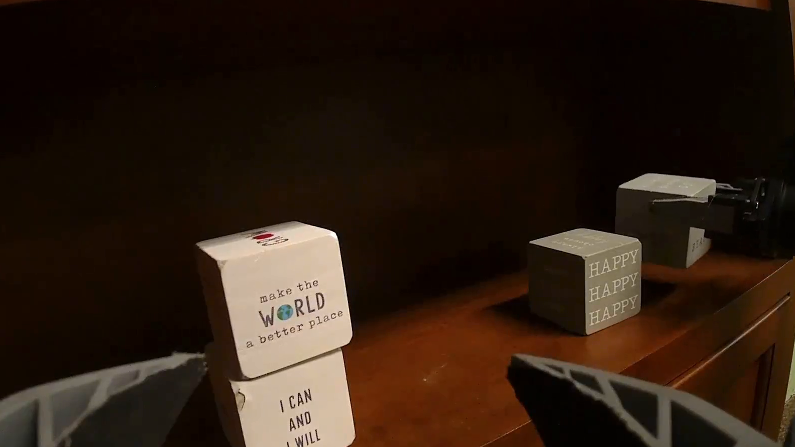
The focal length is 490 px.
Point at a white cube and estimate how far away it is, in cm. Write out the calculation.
Pixel: (271, 279)
Endpoints: (208, 313), (345, 283)
Span in the image = sqrt((345 - 208)^2 + (313 - 283)^2) = 140 px
Physical span: about 8.6 cm
Distance = focal length * physical span / span in the image = 490 * 8.6 / 140 = 30.1 cm
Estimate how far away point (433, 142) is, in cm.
60.8
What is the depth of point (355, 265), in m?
0.586
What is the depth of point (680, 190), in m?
0.451
